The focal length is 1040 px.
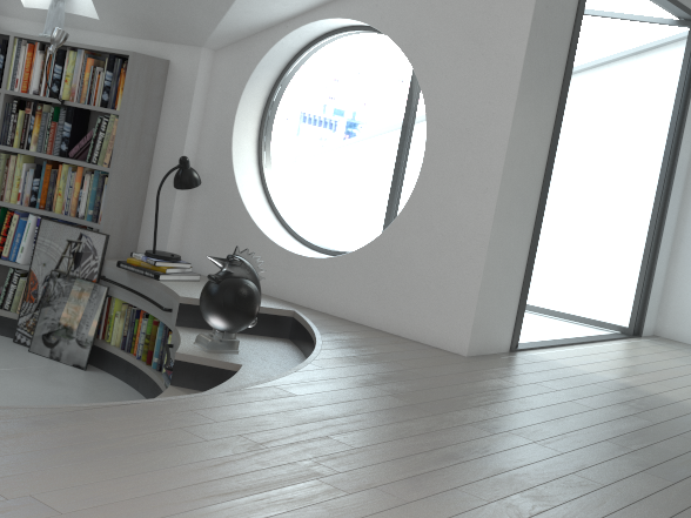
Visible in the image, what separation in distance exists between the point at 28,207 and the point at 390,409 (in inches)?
148

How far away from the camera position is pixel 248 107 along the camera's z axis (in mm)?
6811

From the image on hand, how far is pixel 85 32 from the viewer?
7192 millimetres

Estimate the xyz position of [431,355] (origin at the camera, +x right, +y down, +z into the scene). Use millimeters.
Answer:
(457, 510, 5587)

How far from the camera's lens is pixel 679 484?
13.0 feet

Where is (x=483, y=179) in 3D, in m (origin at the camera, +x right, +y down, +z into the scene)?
(0.75, -0.44, 5.70)

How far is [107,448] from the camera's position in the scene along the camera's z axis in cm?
311

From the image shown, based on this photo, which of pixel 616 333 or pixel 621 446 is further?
pixel 616 333

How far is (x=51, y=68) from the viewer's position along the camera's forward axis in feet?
22.8

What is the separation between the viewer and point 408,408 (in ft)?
14.2

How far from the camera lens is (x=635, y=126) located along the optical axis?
28907mm

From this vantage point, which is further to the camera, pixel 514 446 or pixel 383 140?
pixel 383 140

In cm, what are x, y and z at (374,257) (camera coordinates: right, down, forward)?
(17, -1, 610)

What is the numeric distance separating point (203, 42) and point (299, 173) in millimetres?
20045

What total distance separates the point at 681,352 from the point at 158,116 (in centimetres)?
401

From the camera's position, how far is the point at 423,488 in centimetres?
332

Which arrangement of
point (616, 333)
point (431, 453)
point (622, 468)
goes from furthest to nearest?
point (616, 333), point (622, 468), point (431, 453)

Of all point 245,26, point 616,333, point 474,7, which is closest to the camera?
point 474,7

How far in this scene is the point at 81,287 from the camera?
22.1ft

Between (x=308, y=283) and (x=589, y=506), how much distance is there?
3146 millimetres

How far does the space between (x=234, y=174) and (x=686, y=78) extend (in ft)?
11.4

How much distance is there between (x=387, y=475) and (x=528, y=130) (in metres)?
2.91

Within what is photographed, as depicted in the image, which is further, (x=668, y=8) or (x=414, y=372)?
(x=668, y=8)
